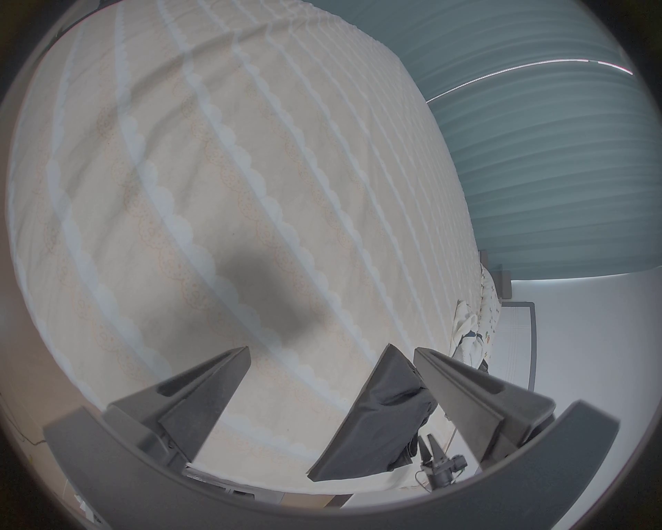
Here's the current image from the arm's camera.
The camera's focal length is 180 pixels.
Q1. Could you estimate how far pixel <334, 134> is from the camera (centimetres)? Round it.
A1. 21 centimetres

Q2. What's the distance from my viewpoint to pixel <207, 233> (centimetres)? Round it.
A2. 12 centimetres

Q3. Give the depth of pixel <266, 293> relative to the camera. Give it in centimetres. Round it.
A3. 15 centimetres

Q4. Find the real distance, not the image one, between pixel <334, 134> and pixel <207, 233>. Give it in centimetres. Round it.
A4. 21 centimetres

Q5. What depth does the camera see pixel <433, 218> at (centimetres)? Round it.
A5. 42 centimetres

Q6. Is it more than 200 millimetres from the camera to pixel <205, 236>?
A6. no

